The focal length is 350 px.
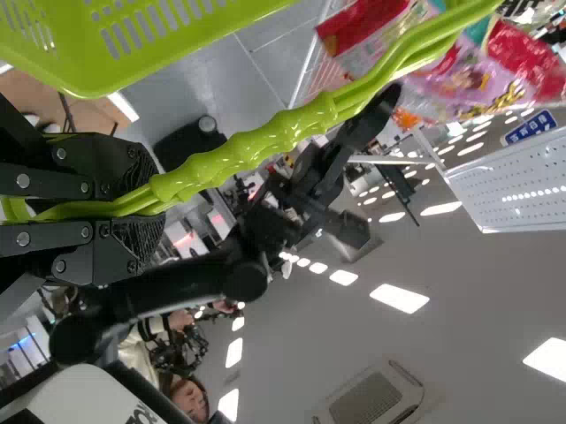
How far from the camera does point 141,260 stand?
17.7 cm

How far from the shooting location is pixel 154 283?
51.2cm

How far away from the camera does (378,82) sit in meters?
0.147

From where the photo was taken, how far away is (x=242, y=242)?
0.524 meters

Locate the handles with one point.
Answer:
(273,138)

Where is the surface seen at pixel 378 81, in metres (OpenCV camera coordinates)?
(0.041, -0.054, 0.147)

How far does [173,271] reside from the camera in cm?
51.8

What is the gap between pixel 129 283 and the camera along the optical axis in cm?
51.4

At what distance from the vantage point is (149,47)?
305 mm

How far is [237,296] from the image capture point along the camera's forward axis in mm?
507
